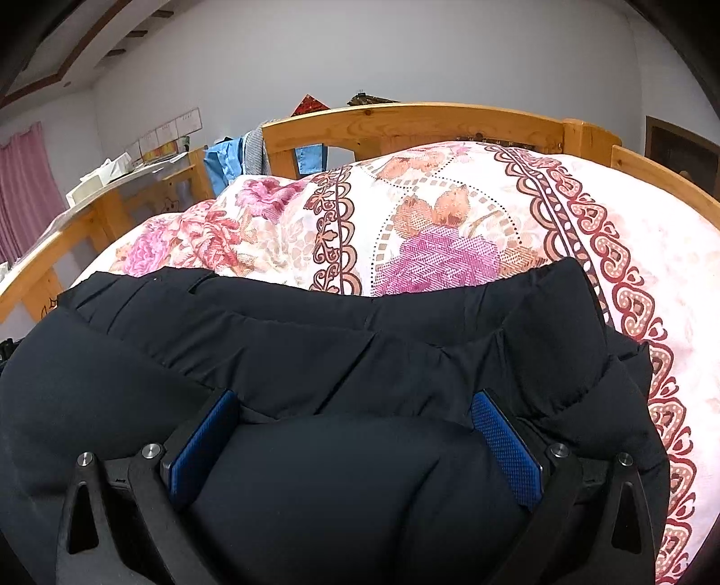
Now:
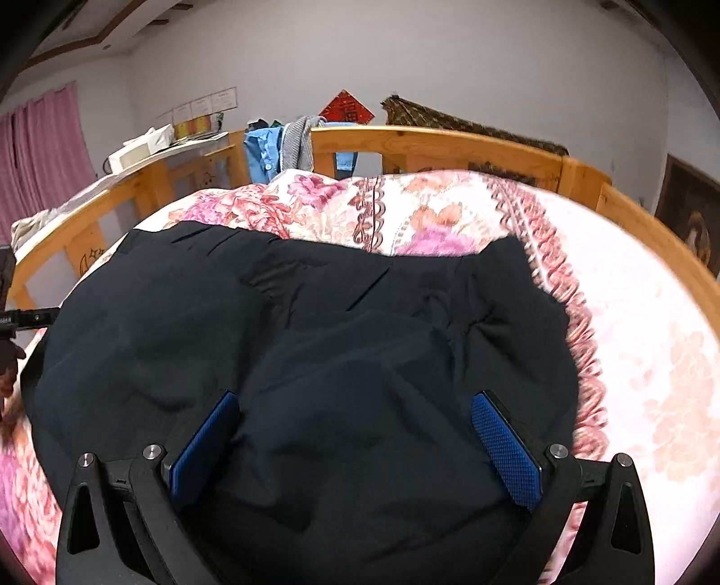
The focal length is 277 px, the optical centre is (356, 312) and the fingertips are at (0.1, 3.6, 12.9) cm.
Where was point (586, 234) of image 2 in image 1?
[642, 209]
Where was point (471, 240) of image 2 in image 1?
[492, 246]
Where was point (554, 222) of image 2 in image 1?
[598, 200]
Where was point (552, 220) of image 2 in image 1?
[595, 197]
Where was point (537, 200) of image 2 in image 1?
[565, 170]
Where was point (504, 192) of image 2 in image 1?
[520, 164]
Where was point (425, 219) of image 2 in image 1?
[415, 218]
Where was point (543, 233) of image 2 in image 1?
[591, 221]
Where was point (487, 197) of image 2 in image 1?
[500, 173]
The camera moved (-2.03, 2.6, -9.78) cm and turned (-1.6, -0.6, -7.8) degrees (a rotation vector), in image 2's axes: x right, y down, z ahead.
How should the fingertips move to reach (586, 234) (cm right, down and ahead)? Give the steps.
Match in image 1: (642, 209)
Lens distortion: too large to triangulate
Depth by eye ≈ 19.1 cm
Right of the camera ≈ 22.3 cm
Down from the camera ≈ -7.6 cm
From the fingertips = (right, down, depth) − fingertips = (22.3, -7.6, 19.1) − (0.1, 3.6, 12.9) = (22.2, -11.2, 6.2) cm
Would closing now pinch that exact spot? no
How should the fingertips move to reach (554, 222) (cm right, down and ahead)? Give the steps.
Match in image 1: (598, 200)
Lens distortion: too large to triangulate
Depth by eye ≈ 21.0 cm
Right of the camera ≈ 19.4 cm
Down from the camera ≈ -8.8 cm
From the fingertips = (right, down, depth) − fingertips = (19.4, -8.8, 21.0) − (0.1, 3.6, 12.9) = (19.3, -12.4, 8.1) cm
Would closing now pinch that exact spot? no
